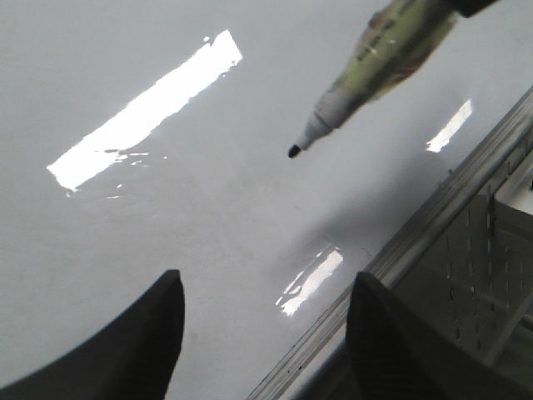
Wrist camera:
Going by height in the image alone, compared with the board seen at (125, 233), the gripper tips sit lower.
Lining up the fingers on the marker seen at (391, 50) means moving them 4.8 centimetres to the right and 6.4 centimetres up.
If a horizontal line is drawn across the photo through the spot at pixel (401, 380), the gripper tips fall above it.
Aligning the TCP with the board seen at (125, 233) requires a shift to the left.
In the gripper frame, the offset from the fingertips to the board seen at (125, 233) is 7.6 centimetres to the left, 3.3 centimetres down and 10.6 centimetres forward.
